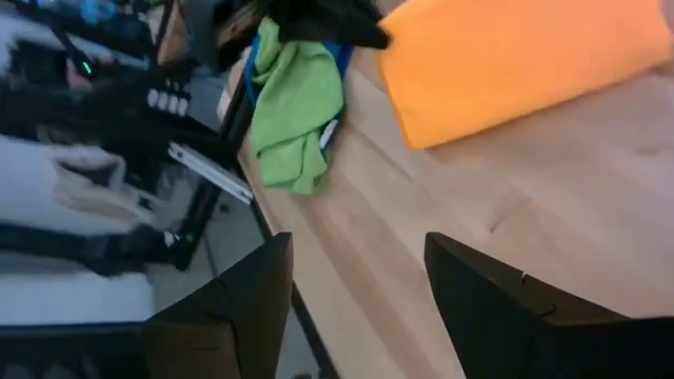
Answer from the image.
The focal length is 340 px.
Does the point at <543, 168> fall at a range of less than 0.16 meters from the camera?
no
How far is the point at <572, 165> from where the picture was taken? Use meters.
0.201 meters
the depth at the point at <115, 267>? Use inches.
24.2 inches
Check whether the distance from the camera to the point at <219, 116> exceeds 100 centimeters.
no
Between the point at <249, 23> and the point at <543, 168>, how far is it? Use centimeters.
21.2 centimeters
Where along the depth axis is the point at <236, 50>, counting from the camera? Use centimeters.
22.8 centimeters
